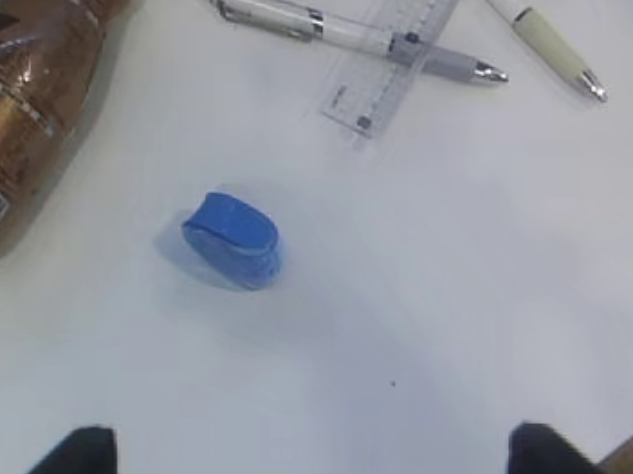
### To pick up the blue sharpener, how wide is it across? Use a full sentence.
The span of the blue sharpener from edge to edge is 4.3 cm.

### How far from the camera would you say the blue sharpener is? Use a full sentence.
The depth of the blue sharpener is 32.7 cm.

